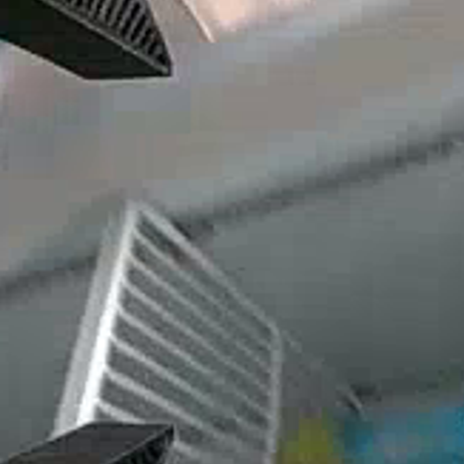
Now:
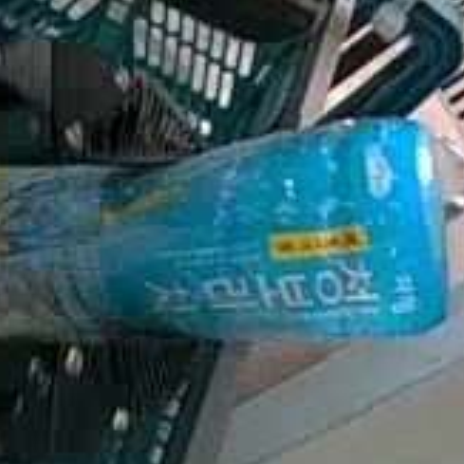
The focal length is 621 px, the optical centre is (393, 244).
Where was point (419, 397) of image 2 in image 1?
[218, 86]
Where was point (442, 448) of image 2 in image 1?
[233, 134]
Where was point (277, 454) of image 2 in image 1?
[104, 121]
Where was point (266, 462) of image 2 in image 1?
[94, 127]
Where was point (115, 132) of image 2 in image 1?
out of view
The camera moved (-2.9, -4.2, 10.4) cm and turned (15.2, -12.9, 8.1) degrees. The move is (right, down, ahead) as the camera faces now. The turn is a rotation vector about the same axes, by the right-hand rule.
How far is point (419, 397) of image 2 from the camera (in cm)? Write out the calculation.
In image 1: (218, 86)
Lens distortion: small
With the camera's turn undone = (218, 86) rotated by (-15.2, 12.9, -8.1) degrees = (357, 272)
Shift in y = 272 - 397 = -125 px
Pixels from centre = 272 - 244 = 28 px
Depth = (focal length * move down - pixels from centre * move ahead) / shift = (621 * (-4.2) - 28 * 10.4) / (-125) = (-2608.2 - 291.2) / (-125) = -2899.4 / (-125) = 23.2 cm
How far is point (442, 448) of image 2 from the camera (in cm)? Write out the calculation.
In image 1: (233, 134)
Lens distortion: small
With the camera's turn undone = (233, 134) rotated by (-15.2, 12.9, -8.1) degrees = (375, 314)
Shift in y = 314 - 448 = -134 px
Pixels from centre = 314 - 244 = 70 px
Depth = (focal length * move down - pixels from centre * move ahead) / shift = (621 * (-4.2) - 70 * 10.4) / (-134) = (-2608.2 - 728) / (-134) = -3336.2 / (-134) = 24.9 cm
